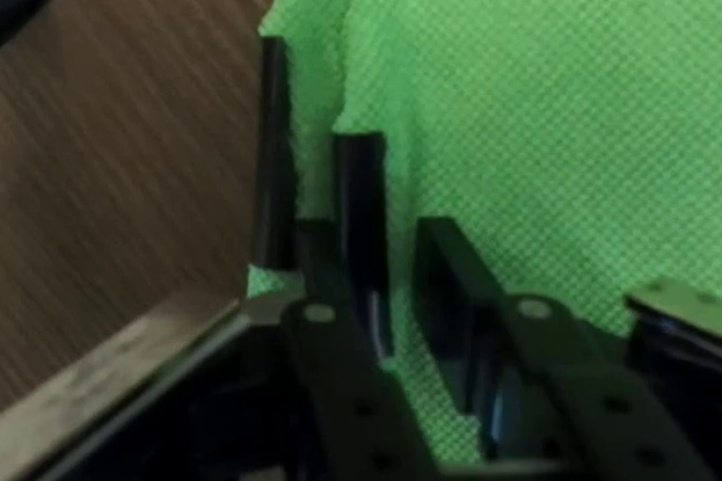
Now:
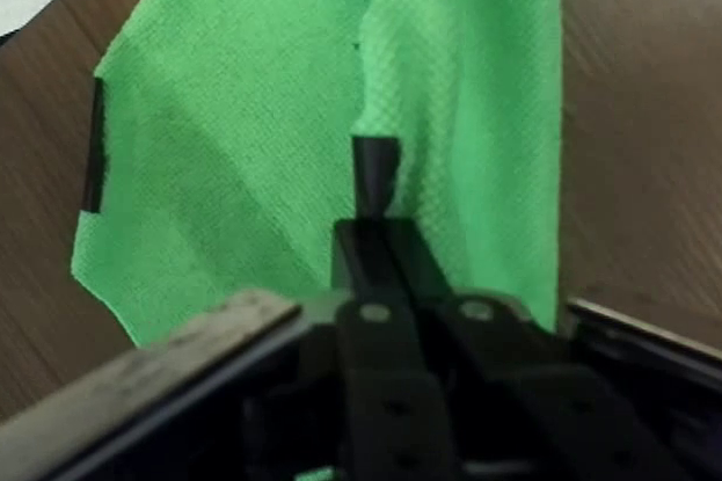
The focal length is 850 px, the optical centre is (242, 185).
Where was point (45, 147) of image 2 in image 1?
[169, 127]
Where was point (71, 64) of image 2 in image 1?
out of view
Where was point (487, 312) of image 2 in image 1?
on the gripper
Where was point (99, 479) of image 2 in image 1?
on the gripper
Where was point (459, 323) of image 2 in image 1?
on the gripper
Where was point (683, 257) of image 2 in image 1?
out of view
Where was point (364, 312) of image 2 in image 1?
on the gripper
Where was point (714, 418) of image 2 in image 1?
on the gripper
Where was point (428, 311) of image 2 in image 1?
on the gripper
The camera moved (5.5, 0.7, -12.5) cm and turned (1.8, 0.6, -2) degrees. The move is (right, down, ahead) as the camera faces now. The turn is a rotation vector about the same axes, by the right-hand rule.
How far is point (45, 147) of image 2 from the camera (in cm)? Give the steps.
In image 1: (169, 127)
Lens distortion: small
Without the rotation = (169, 127) rotated by (-1.8, -0.6, 2) degrees = (162, 151)
Parallax in x = 162 - 45 = 117 px
Pixels from centre = 162 - 242 = -80 px
Depth = (focal length × move right - pixels from centre × move ahead) / parallax = (850 × 5.5 - (-80) × (-12.5)) / 117 = (4675 - 1000) / 117 = 3675 / 117 = 31.4 cm
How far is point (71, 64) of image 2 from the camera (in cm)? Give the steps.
In image 1: out of view, so can't triangulate
Depth by eye ≈ 31.0 cm
